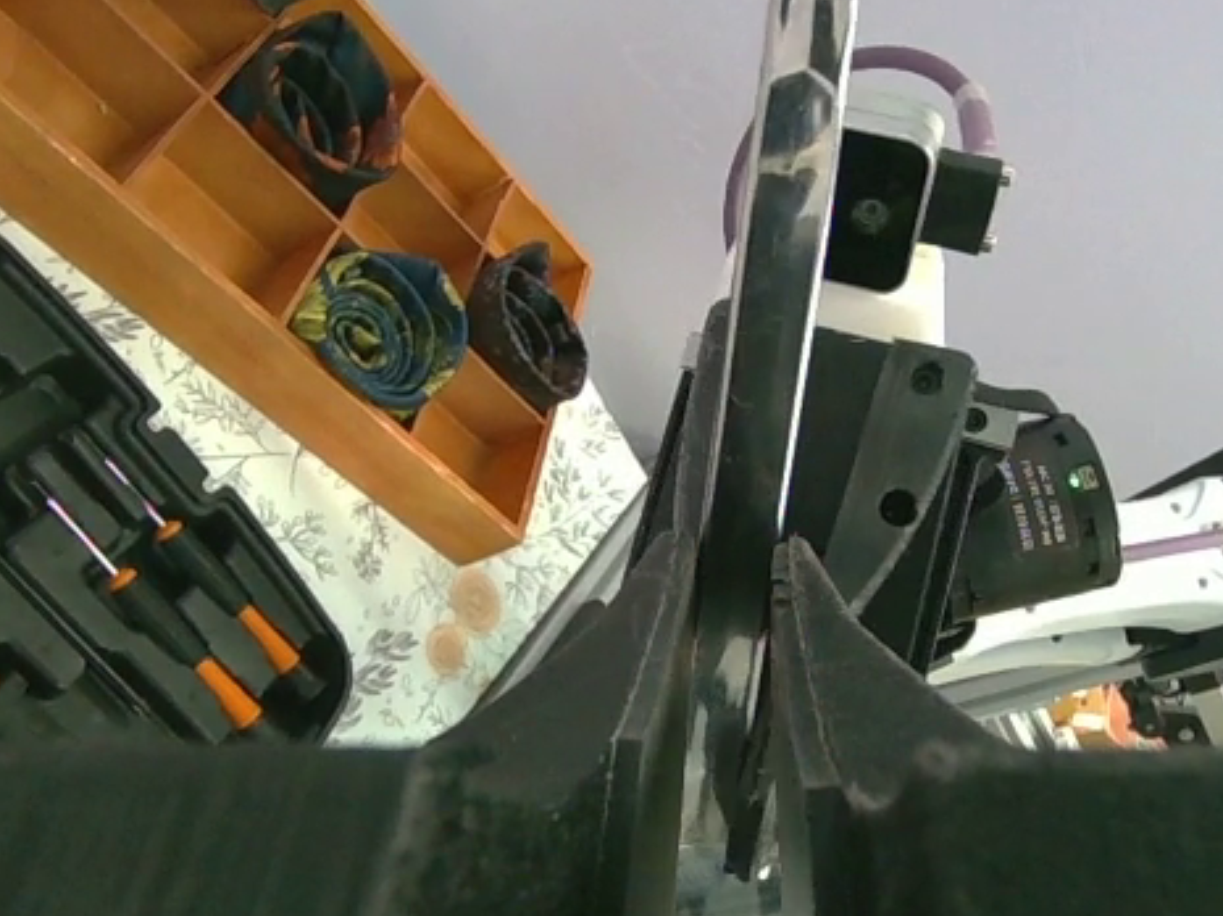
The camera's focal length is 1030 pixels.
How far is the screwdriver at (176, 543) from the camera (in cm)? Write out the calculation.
Actual span ≈ 13.8 cm
Endpoints: (81, 441), (317, 692)
Apparent span = sqrt((317 - 81)^2 + (692 - 441)^2) = 345 px
Distance = focal length * actual span / apparent span = 1030 * 13.8 / 345 = 41.2 cm
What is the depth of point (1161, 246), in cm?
72.1
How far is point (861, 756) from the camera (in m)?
0.072
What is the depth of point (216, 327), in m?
0.463
